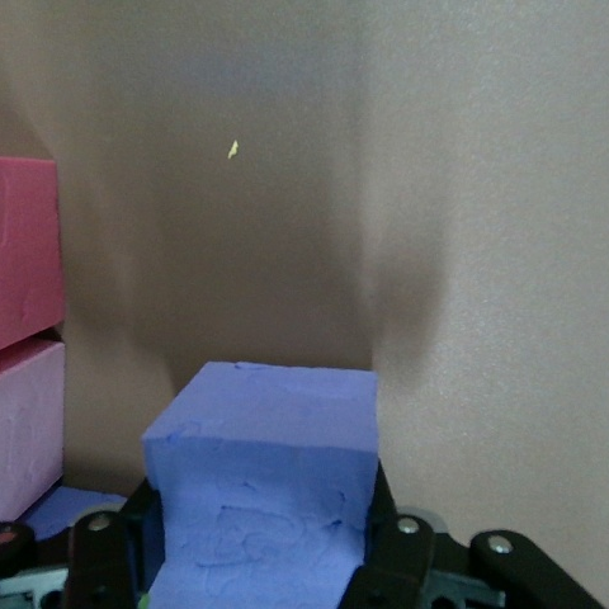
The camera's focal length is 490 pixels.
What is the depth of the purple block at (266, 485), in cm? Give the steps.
Actual size ≈ 5.8 cm
Edges: (152, 485), (372, 485)
Size in pixels = 372 - 152 = 220 px
Distance = focal length × actual size / size in pixels = 490 × 5.8 / 220 = 12.9 cm
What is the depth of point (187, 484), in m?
0.125
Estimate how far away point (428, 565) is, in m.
0.099
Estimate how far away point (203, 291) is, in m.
0.179
